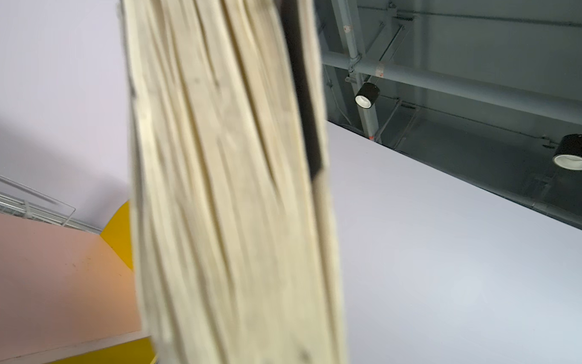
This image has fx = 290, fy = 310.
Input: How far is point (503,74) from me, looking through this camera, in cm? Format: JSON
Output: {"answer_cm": 261.5}
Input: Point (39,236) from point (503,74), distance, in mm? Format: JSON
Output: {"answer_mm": 3208}
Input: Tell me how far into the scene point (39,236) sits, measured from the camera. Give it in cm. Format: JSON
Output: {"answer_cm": 31.6}
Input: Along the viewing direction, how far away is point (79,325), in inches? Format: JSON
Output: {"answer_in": 9.8}
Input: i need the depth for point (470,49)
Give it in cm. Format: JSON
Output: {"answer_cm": 261.3}
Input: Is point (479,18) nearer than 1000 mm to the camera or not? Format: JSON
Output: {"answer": false}
